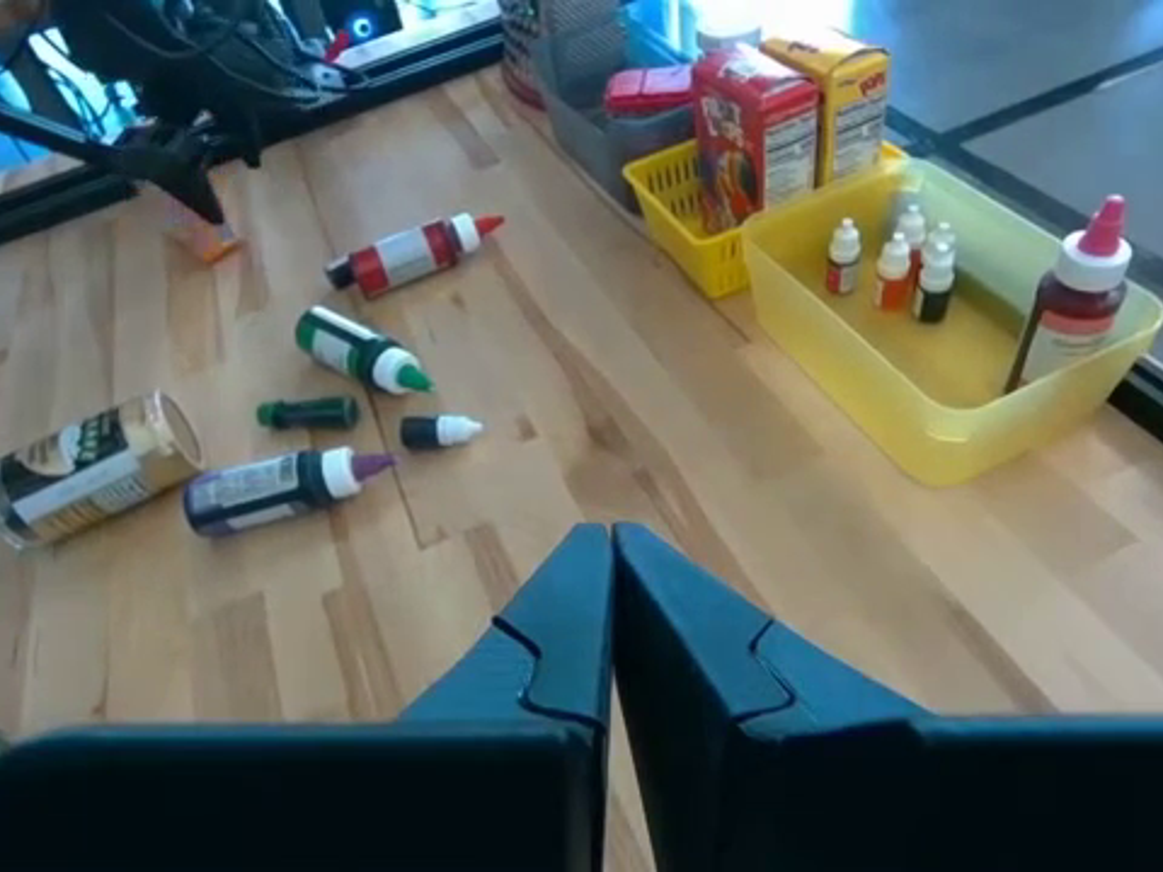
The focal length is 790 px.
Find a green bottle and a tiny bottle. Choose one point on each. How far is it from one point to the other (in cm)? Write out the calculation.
Green bottle: at (362, 352), depth ≈ 50.0 cm
Tiny bottle: at (846, 238), depth ≈ 47.1 cm
Offset across the image ≈ 30.5 cm
Depth offset = 50.0 - 47.1 = 2.9 cm
Distance = √(offset across the image² + depth offset²) = √(30.5² + 2.9²) = 30.6 cm
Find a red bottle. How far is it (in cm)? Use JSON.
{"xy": [1081, 289], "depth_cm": 34.9}
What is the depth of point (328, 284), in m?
0.616
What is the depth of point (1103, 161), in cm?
184.6
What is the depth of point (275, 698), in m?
0.382
